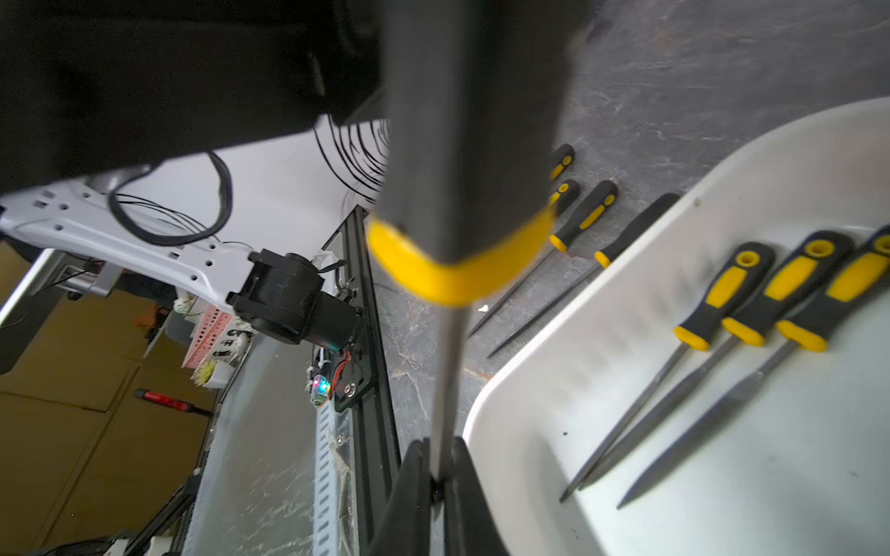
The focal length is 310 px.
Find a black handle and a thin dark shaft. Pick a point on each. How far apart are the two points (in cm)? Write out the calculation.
Black handle: at (740, 276), depth ≈ 16.1 cm
Thin dark shaft: at (681, 350), depth ≈ 17.6 cm
Difference in the image plane ≈ 4.3 cm
Depth difference = 17.6 − 16.1 = 1.5 cm
Straight-line distance = √(difference in the image plane² + depth difference²) = √(4.3² + 1.5²) = 4.6 cm
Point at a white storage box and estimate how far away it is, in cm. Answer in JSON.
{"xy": [783, 489], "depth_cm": 13.2}
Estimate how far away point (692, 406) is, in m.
0.164
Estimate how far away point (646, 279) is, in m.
0.167
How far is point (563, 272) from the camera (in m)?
0.256
